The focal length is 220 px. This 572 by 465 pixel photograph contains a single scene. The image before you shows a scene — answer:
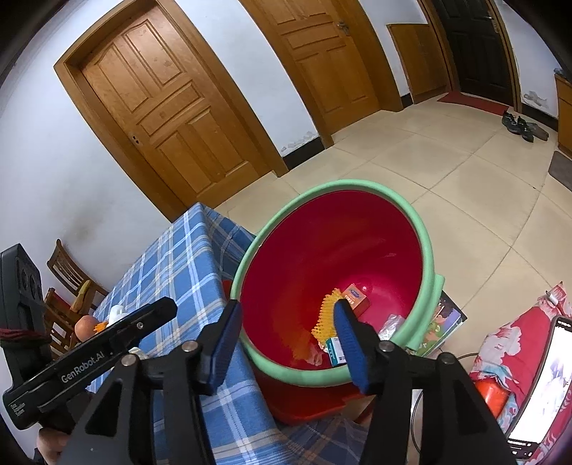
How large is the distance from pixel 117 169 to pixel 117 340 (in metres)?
1.655

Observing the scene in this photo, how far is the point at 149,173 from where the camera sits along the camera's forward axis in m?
1.390

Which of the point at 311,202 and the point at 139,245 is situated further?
the point at 139,245

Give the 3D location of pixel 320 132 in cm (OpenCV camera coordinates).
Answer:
(26.6, -91.2, 154.4)

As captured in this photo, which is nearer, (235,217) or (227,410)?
(227,410)

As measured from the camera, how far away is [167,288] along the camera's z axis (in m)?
0.304

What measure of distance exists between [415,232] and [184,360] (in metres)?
0.217

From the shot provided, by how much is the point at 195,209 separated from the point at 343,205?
32.1cm

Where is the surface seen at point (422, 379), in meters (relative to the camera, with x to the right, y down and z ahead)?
(0.052, 0.050, 0.061)

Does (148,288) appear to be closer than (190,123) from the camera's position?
Yes

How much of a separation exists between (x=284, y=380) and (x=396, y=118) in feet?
6.873

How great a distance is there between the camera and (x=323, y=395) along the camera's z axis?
265 mm

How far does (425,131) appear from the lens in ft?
3.993

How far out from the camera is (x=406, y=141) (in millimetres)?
1230

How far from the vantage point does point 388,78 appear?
54.32 inches

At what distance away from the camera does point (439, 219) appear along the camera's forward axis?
77.3 cm

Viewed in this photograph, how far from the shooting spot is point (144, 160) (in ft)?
4.528
